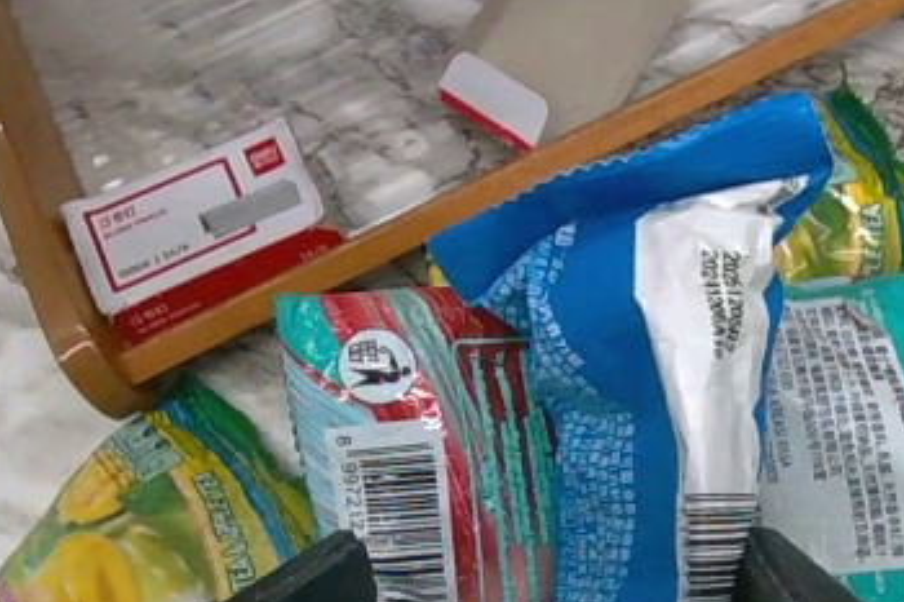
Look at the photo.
If the next step is backing off from the teal packet @ (900, 396), which way, left or right in the camera image, should the gripper head?

Left

Would light from a torch held at the red packet @ (393, 487) have to travel left or right across the picture to reach the teal packet @ (900, 396)?

Right

An arm moving in from the image's right side grabs the first object it reaches horizontally. Which is it, the blue packet @ (623, 437) or the red packet @ (393, 487)?

The blue packet

